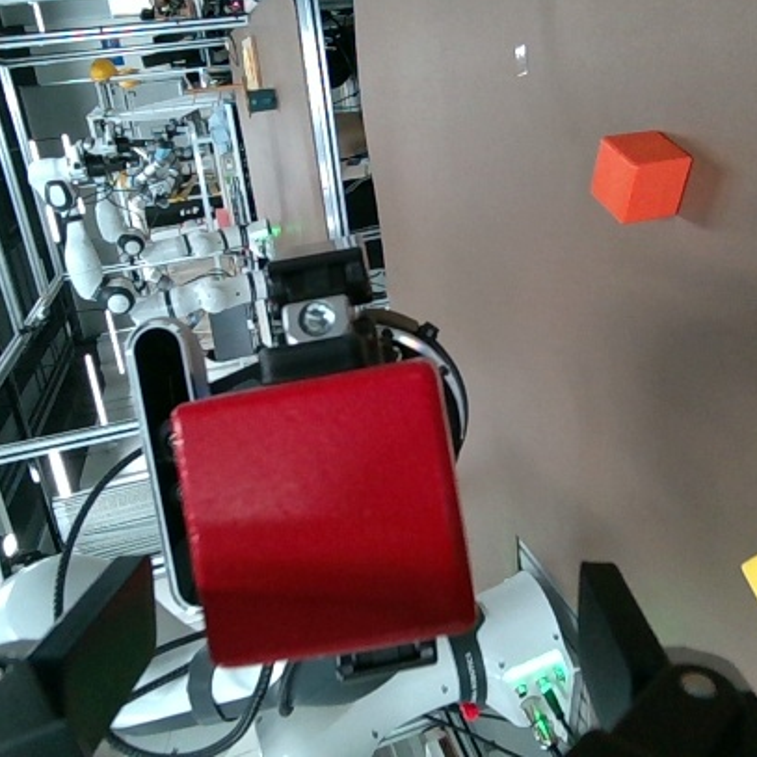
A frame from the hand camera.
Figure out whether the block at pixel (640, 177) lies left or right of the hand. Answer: right
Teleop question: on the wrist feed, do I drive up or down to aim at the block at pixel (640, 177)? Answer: up
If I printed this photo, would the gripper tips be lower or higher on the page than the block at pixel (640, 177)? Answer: lower
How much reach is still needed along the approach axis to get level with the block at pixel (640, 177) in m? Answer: 0.363 meters
